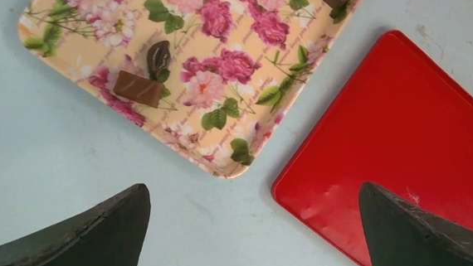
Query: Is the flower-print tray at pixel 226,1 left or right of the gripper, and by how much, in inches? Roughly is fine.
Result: 1 left
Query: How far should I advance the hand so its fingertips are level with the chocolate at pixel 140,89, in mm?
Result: 136
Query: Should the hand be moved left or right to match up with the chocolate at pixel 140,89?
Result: left
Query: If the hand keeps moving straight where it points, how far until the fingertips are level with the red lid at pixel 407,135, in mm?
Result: 146
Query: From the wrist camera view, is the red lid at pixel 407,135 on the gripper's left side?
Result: no
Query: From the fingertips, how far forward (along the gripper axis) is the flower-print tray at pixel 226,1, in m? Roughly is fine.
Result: 0.22
